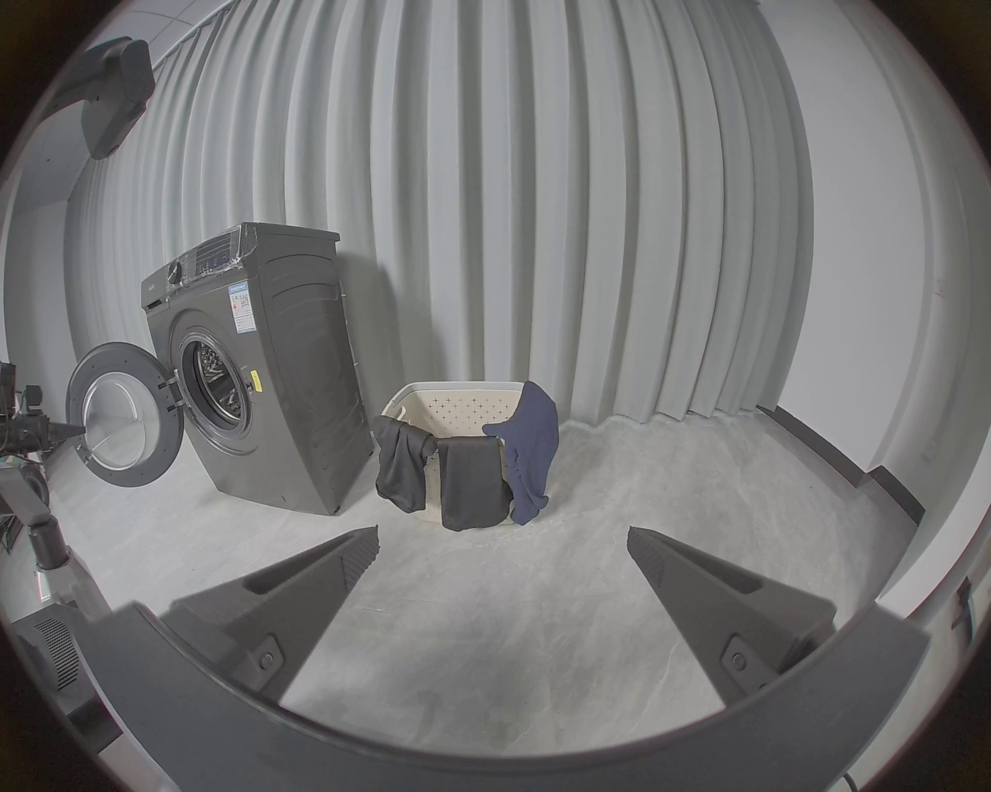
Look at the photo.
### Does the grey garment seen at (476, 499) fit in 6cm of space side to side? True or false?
False

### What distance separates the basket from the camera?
84.3cm

